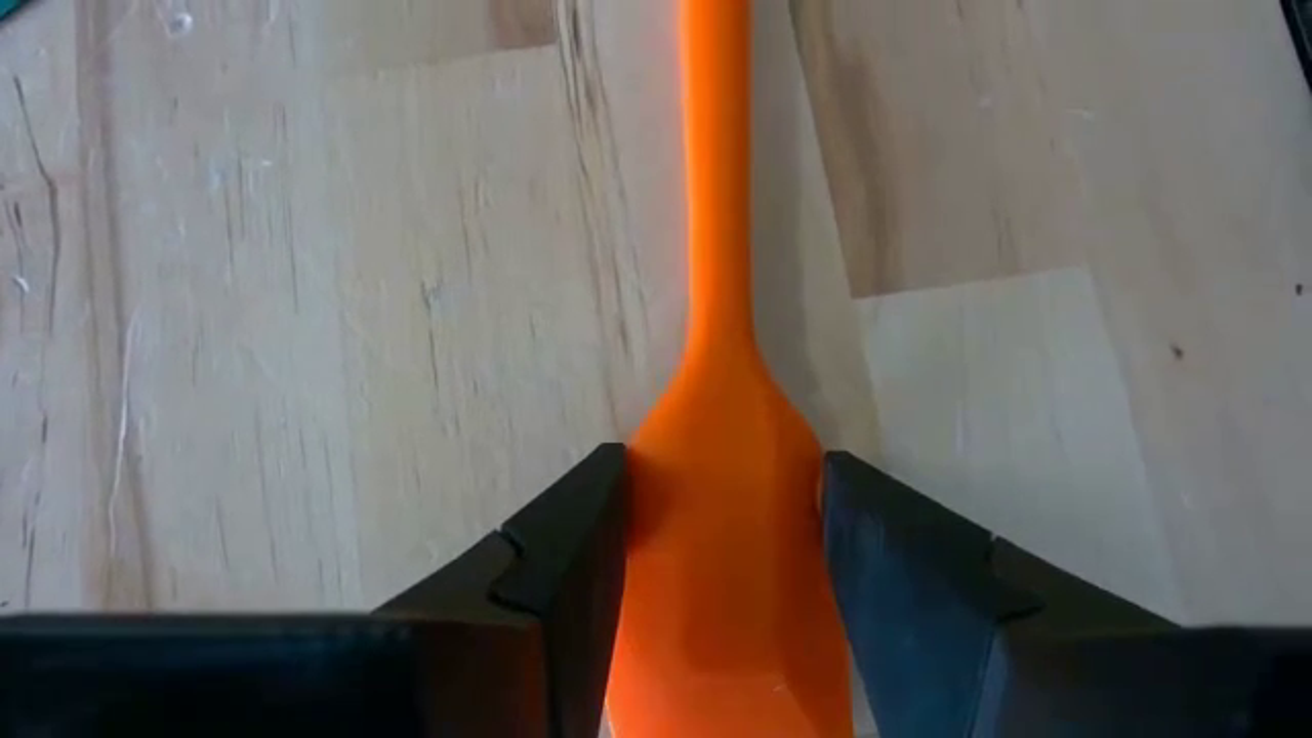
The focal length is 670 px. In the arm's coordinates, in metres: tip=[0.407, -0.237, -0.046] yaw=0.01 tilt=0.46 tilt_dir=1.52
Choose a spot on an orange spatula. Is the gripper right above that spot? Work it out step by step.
Orange spatula: pixel (730, 648)
Going straight down, the gripper lands at: (721, 489)
Gap right in the picture ~ 0.001 m
Gap up in the picture ~ -0.022 m
Picture right, in the arm's axes = (cos(yaw), sin(yaw)) = (cos(0.01), sin(0.01)) = (1.000, 0.010)
Picture up, in the arm's axes = (-sin(yaw), cos(yaw)) = (-0.010, 1.000)
Move = gap right * picture right + gap up * picture up = 0.001 * (1.000, 0.010) + (-0.022) * (-0.010, 1.000) = (0.001, -0.022) m
New position = tip + move = (0.407, -0.237) + (0.001, -0.022) = (0.408, -0.259) m
Distance to move = sqrt(0.001**2 + (-0.022)**2) = 0.022 m
Lined up (within 0.02 m)? 0.022 >= 0.02, so no
